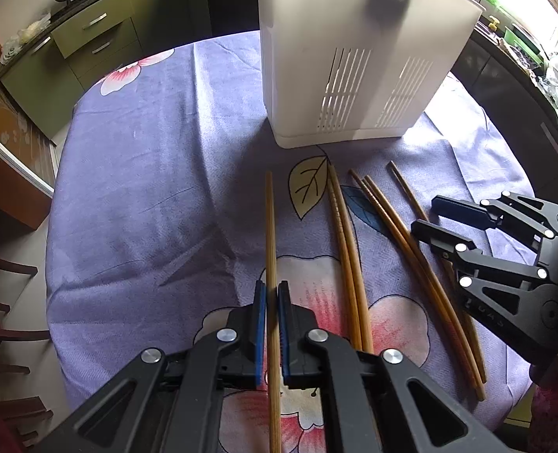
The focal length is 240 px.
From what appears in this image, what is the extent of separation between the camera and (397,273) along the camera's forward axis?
0.523ft

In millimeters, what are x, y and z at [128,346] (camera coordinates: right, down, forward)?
(-108, 86, 132)

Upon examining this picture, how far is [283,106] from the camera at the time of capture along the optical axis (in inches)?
5.65

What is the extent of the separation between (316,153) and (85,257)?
0.213m

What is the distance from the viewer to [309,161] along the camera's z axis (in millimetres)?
186

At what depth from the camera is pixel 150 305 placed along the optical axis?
14.4cm

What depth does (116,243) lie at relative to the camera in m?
0.158

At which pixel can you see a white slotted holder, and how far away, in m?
[351,60], 0.112 m

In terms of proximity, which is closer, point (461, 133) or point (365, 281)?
point (365, 281)

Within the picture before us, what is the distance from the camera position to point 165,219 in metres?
0.166

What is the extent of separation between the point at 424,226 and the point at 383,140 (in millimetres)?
93

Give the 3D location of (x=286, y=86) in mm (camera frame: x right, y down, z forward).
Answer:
(5, -84, 127)

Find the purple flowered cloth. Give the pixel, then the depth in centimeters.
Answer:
[147,193], 17.3 centimeters

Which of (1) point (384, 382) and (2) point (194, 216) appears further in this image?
(2) point (194, 216)

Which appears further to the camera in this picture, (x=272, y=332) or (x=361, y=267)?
(x=361, y=267)

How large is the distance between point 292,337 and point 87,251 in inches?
7.17

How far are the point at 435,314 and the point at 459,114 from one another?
0.269 m

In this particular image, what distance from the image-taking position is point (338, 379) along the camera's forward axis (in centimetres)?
5.9

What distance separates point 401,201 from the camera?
18.0 cm
